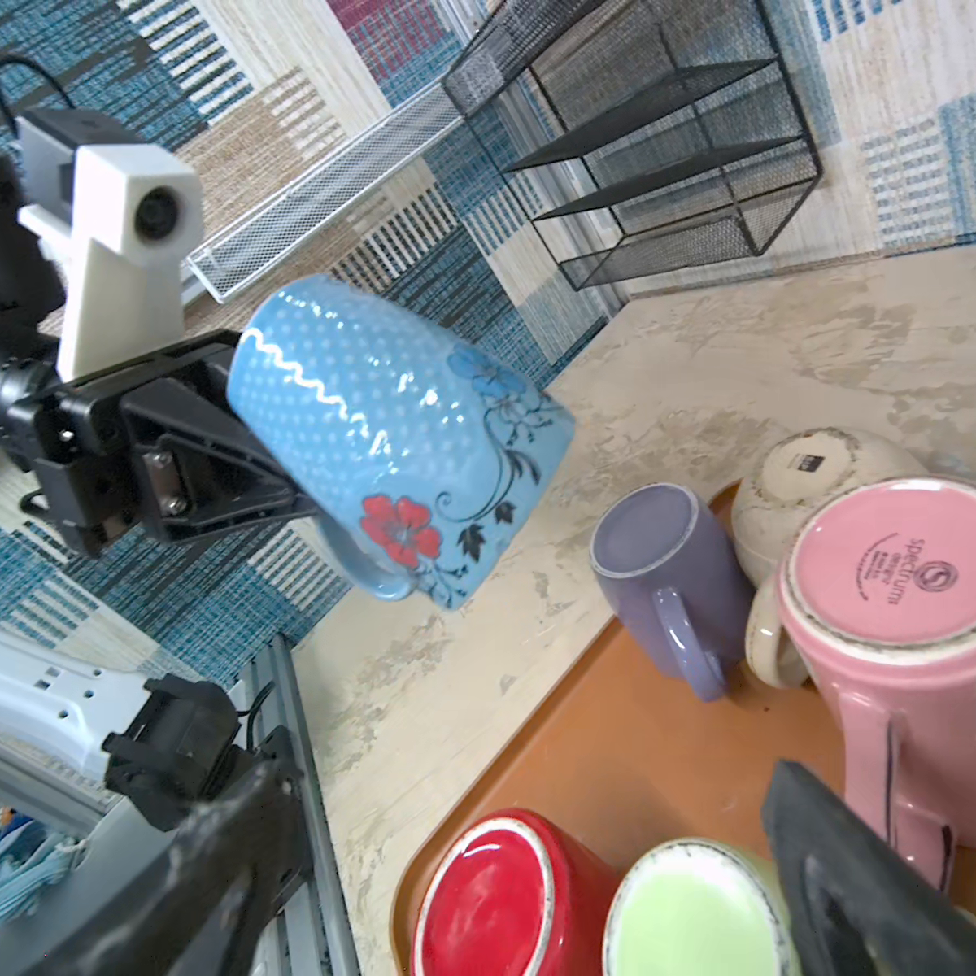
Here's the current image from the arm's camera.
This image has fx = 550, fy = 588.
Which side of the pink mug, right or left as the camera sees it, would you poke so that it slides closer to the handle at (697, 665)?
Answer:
Right
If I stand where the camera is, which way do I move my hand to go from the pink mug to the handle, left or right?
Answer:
Left
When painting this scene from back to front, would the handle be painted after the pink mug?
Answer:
No
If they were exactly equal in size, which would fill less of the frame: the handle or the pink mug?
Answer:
The handle
